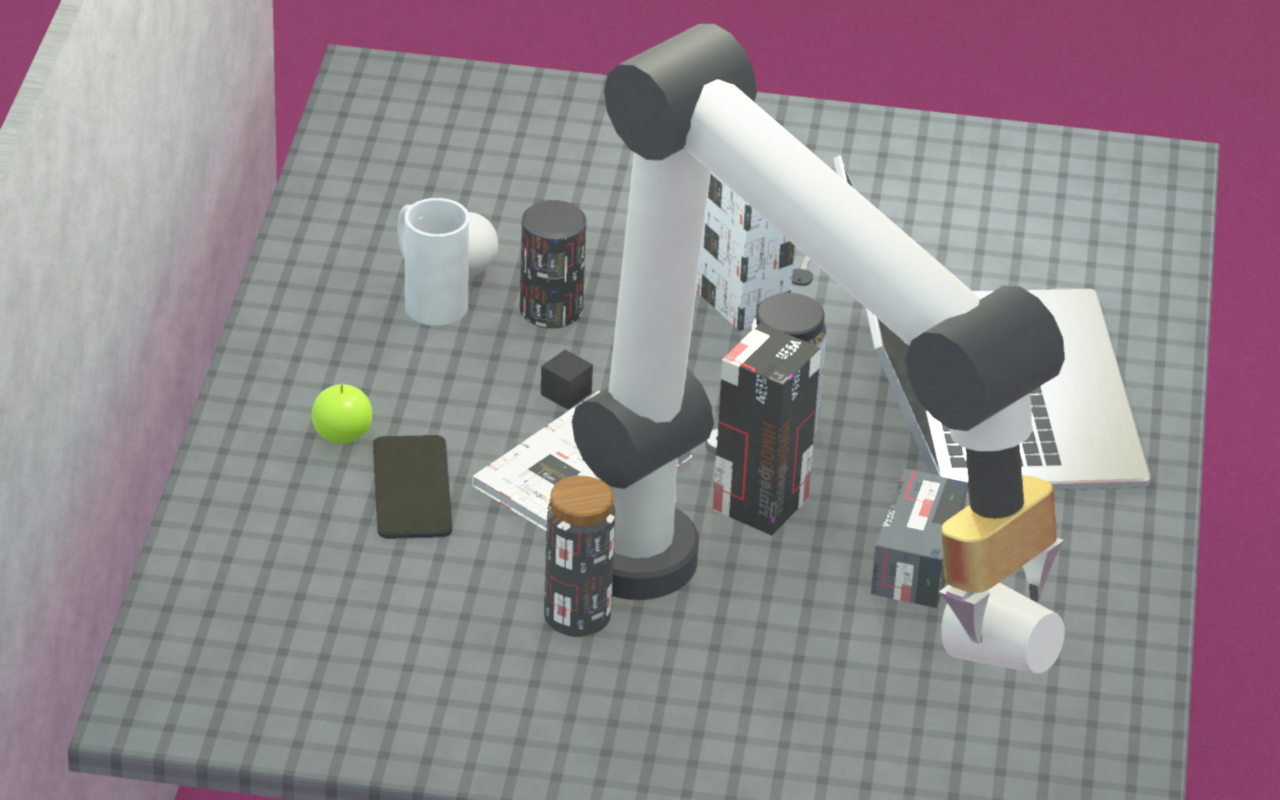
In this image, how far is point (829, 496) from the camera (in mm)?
3958

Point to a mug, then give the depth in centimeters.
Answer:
(435,260), 409.6 centimeters

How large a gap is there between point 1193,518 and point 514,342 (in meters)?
0.718

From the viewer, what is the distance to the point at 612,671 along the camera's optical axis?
12.295 ft

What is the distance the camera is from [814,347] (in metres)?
3.836

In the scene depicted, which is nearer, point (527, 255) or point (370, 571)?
point (370, 571)

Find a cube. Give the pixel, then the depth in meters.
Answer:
[566,379], 4.027 meters

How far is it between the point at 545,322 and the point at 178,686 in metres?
0.643

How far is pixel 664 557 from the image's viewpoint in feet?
12.544

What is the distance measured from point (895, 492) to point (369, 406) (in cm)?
53.1

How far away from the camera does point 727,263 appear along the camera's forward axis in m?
4.134

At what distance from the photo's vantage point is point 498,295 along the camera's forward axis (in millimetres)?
4192

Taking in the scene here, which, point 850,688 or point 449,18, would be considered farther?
point 449,18

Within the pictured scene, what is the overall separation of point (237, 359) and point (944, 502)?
752 mm

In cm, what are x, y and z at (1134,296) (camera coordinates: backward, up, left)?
(-423.3, 10.9, -52.0)

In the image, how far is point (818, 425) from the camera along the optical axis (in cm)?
403.4

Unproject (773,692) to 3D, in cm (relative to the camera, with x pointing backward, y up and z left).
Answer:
(-373.3, -27.1, -12.4)

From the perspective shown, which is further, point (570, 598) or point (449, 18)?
point (449, 18)

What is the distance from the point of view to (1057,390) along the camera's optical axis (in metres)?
4.083
